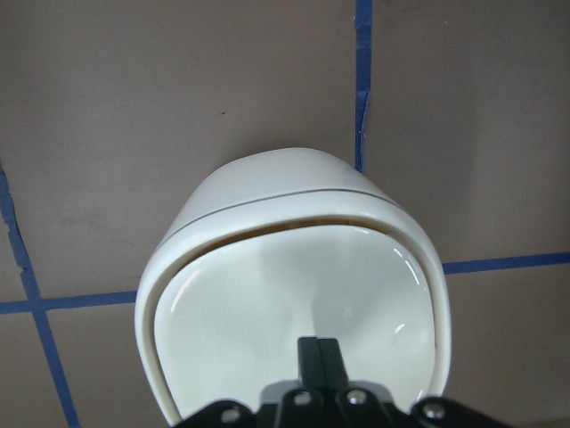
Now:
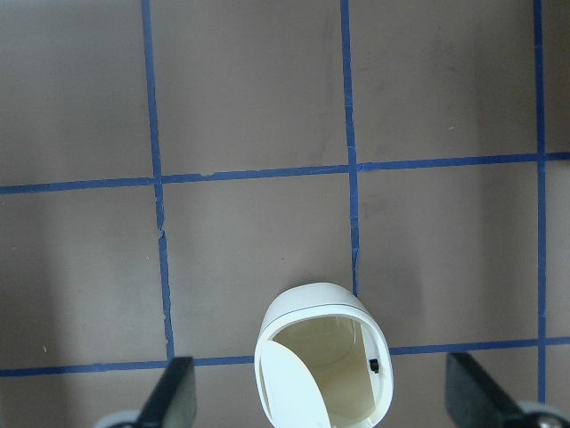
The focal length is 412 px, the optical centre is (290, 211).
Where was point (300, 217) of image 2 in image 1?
[253, 23]
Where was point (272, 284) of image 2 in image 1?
[203, 164]
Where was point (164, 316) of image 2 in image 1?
[6, 227]
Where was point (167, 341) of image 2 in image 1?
[22, 270]
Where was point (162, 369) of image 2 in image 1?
[19, 315]
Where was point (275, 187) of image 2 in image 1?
out of view
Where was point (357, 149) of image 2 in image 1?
out of view
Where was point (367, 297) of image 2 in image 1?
[381, 180]
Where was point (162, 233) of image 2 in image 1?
out of view
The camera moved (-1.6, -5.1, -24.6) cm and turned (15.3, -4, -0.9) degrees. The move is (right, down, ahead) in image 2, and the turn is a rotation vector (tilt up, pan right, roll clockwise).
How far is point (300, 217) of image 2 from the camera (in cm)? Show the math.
In image 1: (253, 23)
Lens distortion: small
Corrected for the turn = (253, 23) rotated by (-15.3, 4, 0.9) degrees = (286, 144)
Parallax in y = 144 - 217 = -73 px
Pixels from centre = 144 - 211 = -67 px
Depth = (focal length * move down - pixels from centre * move ahead) / parallax = (412 * (-5.1) - (-67) * (-24.6)) / (-73) = (-2101.2 - 1648.2) / (-73) = -3749.4 / (-73) = 51.4 cm
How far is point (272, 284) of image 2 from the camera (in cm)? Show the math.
In image 1: (203, 164)
Lens distortion: small
Corrected for the turn = (203, 164) rotated by (-15.3, 4, 0.9) degrees = (232, 274)
Parallax in x = 232 - 272 = -40 px
Pixels from centre = 232 - 290 = -58 px
Depth = (focal length * move right - pixels from centre * move ahead) / parallax = (412 * (-1.6) - (-58) * (-24.6)) / (-40) = (-659.2 - 1426.8) / (-40) = -2086 / (-40) = 52.1 cm
